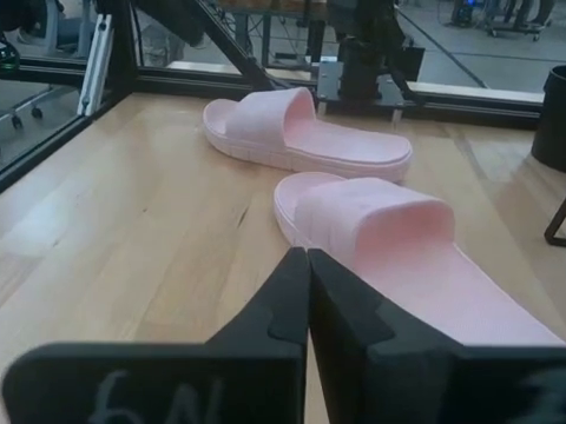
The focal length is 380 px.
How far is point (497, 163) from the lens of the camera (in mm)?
467

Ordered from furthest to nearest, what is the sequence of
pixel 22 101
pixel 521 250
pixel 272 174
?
pixel 22 101, pixel 272 174, pixel 521 250

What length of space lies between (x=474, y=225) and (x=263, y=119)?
22.6 cm

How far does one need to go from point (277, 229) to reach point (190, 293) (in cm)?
9.9

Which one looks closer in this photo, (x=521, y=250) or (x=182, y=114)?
(x=521, y=250)

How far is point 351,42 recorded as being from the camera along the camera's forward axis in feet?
1.715

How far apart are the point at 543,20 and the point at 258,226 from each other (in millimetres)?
5561

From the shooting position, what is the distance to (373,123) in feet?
1.780

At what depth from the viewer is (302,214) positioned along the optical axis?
287 mm

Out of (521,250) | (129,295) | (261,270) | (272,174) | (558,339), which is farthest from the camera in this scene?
(272,174)

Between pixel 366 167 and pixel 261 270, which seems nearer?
pixel 261 270

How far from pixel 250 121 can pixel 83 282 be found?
229 mm

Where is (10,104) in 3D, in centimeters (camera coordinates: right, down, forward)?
(-172.8, -68.3, 230.2)

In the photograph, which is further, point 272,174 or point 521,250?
point 272,174

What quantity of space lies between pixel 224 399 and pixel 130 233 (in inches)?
11.64

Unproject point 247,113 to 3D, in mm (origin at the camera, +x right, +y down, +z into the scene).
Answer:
(-39, -106, 408)

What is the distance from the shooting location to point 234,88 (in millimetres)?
565

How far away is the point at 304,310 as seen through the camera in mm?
70

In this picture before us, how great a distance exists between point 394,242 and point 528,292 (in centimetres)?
11.6

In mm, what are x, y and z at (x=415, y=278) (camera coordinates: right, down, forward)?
(86, 43, 254)

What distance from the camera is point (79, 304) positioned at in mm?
243

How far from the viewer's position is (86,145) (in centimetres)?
42.5

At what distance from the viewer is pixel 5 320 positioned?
22.7 cm
